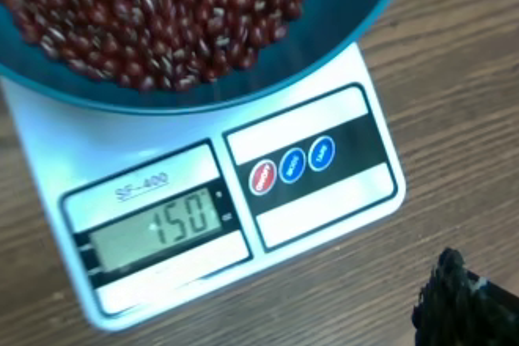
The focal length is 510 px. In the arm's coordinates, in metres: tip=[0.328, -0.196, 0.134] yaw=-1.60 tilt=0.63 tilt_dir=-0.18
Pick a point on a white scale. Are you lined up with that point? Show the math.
White scale: at (191, 198)
Where the gripper would land if it went straight down: (155, 237)
Gap right in the picture ~ 0.015 m
Gap up in the picture ~ 0.015 m
Picture right, in the arm's axes = (cos(yaw), sin(yaw)) = (cos(-1.60), sin(-1.60)) = (-0.029, -1.000)
Picture up, in the arm's axes = (-sin(yaw), cos(yaw)) = (1.000, -0.029)
Move = gap right * picture right + gap up * picture up = 0.015 * (-0.029, -1.000) + 0.015 * (1.000, -0.029) = (0.015, -0.015) m
Target = tip + move = (0.328, -0.196) + (0.015, -0.015) = (0.343, -0.211) m
Length of the move = sqrt(0.015**2 + (-0.015)**2) = 0.021 m
Lined up (within 0.02 m)? 0.021 >= 0.02, so no
